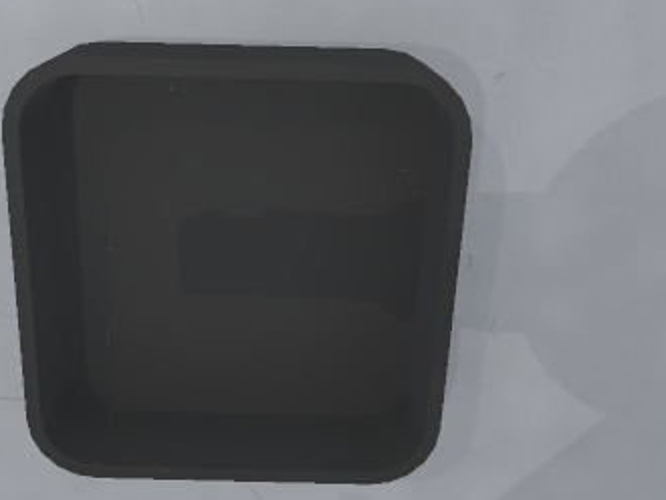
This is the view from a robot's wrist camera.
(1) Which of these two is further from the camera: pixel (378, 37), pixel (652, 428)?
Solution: Pixel (652, 428).
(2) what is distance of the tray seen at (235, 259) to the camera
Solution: 25.8 centimeters.
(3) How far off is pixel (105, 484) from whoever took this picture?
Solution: 28.3 centimeters.
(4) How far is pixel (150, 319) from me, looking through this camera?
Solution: 26.2 centimeters.
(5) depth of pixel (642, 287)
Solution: 27.2 centimeters.
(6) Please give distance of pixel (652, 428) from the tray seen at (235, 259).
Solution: 14.5 centimeters.
